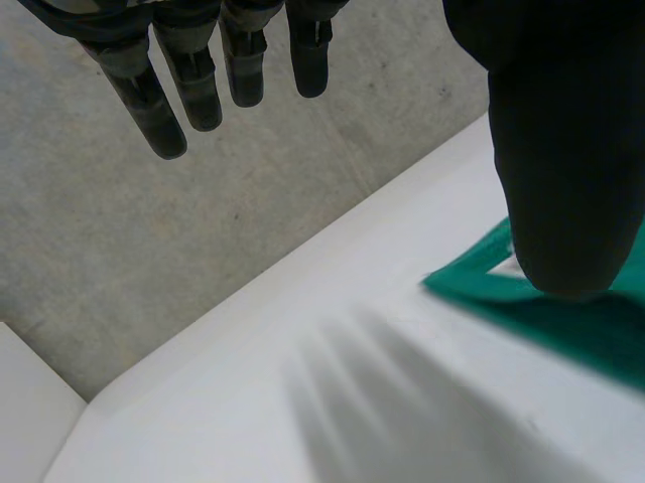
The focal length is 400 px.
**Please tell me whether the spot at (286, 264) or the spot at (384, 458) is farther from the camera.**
the spot at (286, 264)

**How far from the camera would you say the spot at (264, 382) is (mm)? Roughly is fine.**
328 mm

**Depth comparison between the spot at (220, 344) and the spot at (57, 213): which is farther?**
the spot at (57, 213)

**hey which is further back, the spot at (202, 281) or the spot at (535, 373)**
the spot at (202, 281)

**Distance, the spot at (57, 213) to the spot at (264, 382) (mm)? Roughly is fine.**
445 mm

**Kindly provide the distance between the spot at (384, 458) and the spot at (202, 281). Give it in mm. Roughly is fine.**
501 mm

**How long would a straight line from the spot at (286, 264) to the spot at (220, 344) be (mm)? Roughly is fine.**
183 mm

